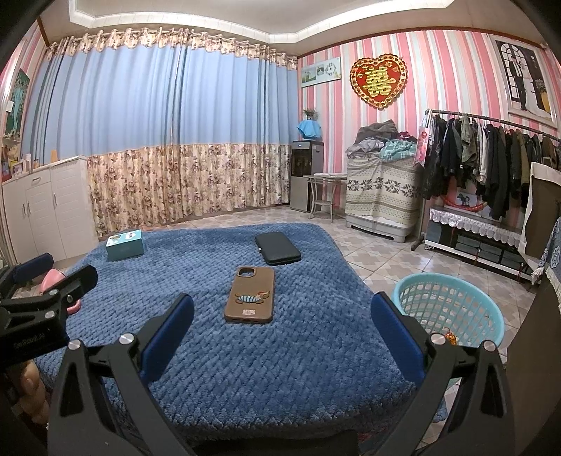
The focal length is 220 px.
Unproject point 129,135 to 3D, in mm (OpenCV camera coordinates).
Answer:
(-1680, -1049, 1783)

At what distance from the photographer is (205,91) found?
2187 mm

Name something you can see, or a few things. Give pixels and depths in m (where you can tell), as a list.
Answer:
- clothes rack [491,158]
- light blue basket [450,309]: 0.360 m
- blue-covered table [217,351]: 0.238 m
- brown phone [250,295]: 0.348 m
- black case [277,248]: 0.516 m

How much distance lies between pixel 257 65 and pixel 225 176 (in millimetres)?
1768

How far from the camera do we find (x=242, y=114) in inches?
101.63

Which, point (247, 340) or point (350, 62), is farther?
point (350, 62)

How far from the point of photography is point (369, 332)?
0.863 ft

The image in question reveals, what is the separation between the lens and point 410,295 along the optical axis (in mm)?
389

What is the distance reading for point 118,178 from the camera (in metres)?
1.844

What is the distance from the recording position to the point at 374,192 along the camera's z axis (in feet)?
6.614

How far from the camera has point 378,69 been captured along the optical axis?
1964 mm

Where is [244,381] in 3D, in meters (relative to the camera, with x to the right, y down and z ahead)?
(-0.041, 0.170, 0.199)

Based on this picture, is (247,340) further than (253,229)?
No

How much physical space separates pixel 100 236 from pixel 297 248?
242.1cm

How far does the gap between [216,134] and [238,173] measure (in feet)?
2.018

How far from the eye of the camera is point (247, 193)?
2987mm

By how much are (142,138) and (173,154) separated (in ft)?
1.457

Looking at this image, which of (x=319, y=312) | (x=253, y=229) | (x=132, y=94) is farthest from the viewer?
(x=132, y=94)
